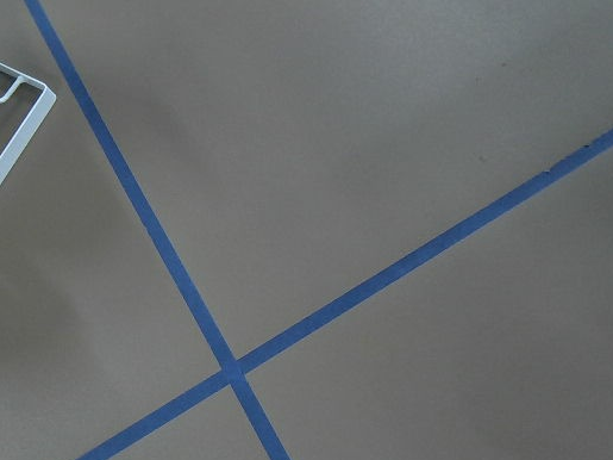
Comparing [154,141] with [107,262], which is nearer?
[107,262]

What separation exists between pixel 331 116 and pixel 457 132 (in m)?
0.084

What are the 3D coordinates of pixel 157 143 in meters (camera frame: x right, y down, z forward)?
(-0.103, -0.060, 0.385)

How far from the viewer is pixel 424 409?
31.7 centimetres

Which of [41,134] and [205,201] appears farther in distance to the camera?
[41,134]

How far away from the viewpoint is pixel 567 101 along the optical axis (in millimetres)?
368

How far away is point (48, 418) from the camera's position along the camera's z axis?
0.334 metres

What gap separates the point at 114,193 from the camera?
1.235 ft

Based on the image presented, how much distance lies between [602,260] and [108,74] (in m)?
0.355

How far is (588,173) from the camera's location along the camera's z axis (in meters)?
0.351

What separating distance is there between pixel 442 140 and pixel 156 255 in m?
0.202

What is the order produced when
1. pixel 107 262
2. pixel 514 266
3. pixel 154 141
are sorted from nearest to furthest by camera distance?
pixel 514 266
pixel 107 262
pixel 154 141

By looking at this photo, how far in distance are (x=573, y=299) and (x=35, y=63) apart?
40.6 centimetres

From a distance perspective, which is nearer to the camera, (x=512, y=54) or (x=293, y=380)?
(x=293, y=380)

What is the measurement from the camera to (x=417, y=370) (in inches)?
12.74

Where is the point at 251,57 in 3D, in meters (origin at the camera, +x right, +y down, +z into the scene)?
(-0.039, -0.123, 0.400)

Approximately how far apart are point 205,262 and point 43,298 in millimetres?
109

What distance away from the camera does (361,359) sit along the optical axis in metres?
0.328

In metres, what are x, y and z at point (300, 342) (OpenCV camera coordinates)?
(-0.004, 0.069, 0.335)

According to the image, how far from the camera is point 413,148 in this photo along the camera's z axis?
367 millimetres

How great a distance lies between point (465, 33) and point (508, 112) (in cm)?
6.6

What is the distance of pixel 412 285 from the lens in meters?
0.339

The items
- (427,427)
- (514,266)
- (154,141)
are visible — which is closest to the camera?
(427,427)
